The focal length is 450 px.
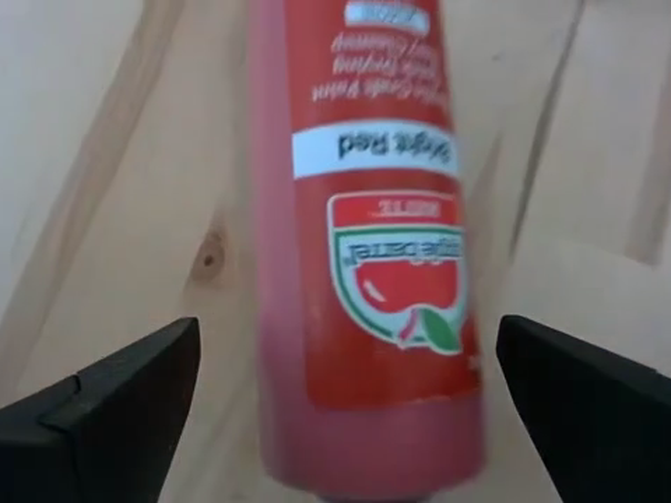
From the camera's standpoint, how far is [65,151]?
0.127 meters

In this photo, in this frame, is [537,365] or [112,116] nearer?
[537,365]

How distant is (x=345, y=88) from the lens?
0.088 meters

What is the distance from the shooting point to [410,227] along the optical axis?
8.4 centimetres

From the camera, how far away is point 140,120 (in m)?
0.130

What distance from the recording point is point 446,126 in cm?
9.4

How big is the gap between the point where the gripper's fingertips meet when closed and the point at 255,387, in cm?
3.4

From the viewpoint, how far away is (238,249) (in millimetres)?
128

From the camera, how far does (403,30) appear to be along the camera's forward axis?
0.299 ft

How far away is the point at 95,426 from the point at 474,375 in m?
0.066

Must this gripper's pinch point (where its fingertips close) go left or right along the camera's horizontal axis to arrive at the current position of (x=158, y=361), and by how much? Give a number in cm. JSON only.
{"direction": "left", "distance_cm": 3.6}

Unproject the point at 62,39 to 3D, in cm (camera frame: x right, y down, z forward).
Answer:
(-8.3, -6.4, 13.2)

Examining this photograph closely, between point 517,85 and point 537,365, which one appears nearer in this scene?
point 537,365

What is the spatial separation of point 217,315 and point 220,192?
0.035 metres

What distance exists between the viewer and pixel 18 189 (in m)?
0.123

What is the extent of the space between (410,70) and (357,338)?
0.174 feet

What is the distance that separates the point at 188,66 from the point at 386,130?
0.261ft

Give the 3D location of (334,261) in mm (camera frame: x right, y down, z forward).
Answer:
(0, 2, 83)

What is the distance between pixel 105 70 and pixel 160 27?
21 mm

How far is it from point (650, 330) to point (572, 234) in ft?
0.118

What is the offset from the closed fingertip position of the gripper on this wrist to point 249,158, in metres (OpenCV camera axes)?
(-0.029, -0.048, 0.023)

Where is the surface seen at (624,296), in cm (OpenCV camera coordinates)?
(8.6, 1.4, 13.9)

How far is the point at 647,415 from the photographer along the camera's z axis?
0.224 ft

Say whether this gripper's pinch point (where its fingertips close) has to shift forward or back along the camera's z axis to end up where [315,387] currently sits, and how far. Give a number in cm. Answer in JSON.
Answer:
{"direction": "back", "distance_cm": 2.9}

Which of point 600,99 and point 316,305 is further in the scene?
point 600,99
